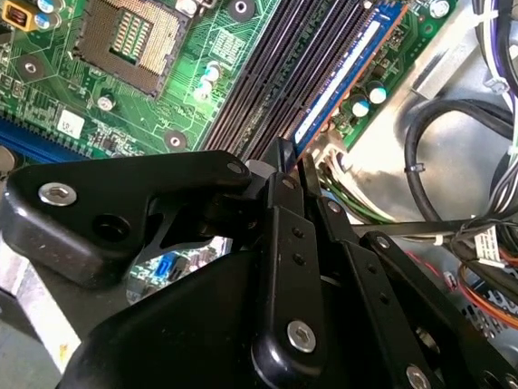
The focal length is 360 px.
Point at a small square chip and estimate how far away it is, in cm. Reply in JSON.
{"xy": [130, 37], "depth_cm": 16.4}
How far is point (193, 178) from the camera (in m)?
0.096
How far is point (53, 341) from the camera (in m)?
0.061
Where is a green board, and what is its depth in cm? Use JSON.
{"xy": [56, 105], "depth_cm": 18.2}
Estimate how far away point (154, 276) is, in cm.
24.0
